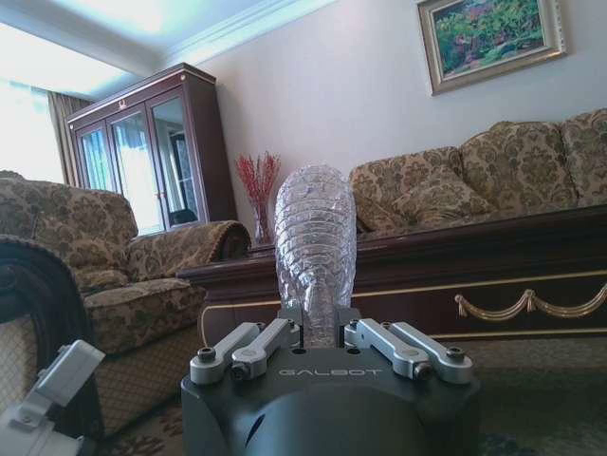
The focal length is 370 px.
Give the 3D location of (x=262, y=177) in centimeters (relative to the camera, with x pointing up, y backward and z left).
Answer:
(44.5, -312.5, 30.8)

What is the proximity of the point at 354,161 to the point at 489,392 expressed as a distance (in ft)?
6.929

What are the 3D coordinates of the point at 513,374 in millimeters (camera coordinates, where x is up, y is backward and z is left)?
(-455, -1159, -675)

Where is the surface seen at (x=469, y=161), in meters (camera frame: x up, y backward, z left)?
(0.430, -2.296, -1.055)

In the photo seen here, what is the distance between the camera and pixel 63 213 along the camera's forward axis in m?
1.695

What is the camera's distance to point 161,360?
1.322m

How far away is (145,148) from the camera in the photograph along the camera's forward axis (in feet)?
10.870

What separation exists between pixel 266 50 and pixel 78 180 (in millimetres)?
2188

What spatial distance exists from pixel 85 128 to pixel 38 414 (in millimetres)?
3958

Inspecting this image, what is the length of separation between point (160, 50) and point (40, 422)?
397.4 cm

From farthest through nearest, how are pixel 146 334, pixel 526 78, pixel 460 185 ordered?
pixel 526 78, pixel 460 185, pixel 146 334

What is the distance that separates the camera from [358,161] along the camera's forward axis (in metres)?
2.892

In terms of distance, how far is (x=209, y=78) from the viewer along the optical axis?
3.283 m

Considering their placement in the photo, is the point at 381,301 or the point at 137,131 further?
the point at 137,131

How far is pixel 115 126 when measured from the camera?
11.224ft

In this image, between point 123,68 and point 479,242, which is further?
point 123,68

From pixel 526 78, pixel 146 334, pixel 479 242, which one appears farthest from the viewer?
pixel 526 78

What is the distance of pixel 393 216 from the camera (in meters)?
2.135

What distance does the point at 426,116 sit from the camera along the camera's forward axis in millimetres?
2656

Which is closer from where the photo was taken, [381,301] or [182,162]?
[381,301]

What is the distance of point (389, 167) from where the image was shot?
248.8cm

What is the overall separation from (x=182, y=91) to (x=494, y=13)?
2.342 metres

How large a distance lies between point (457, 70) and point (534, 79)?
473 mm
